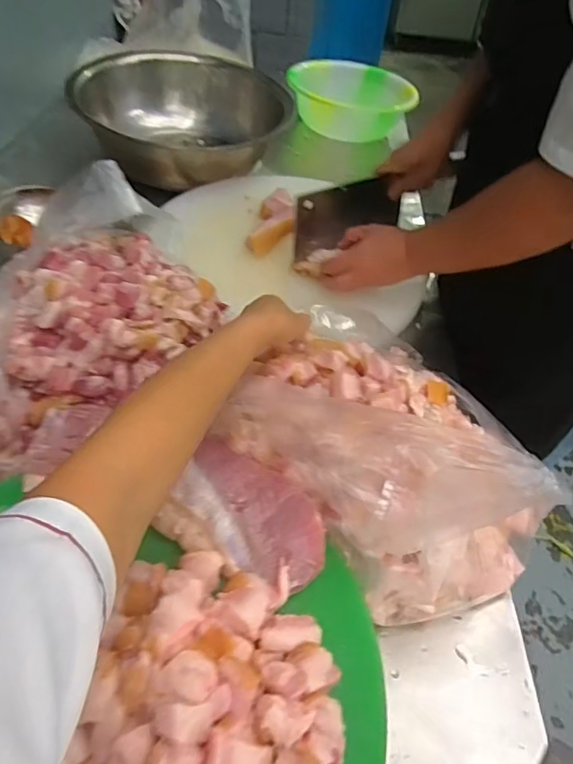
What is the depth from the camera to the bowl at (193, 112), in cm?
100.9
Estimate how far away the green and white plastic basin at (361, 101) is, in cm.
117.5
